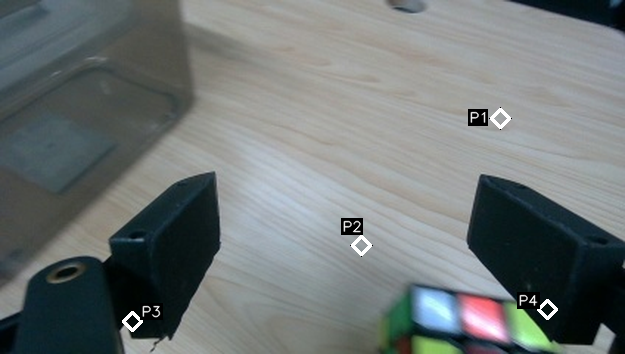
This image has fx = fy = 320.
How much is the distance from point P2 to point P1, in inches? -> 7.0 inches
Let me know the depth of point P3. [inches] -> 2.5 inches
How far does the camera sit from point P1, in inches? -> 10.8 inches
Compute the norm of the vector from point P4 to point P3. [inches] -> 3.3 inches
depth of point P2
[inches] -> 7.8 inches
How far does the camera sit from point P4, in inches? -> 2.5 inches
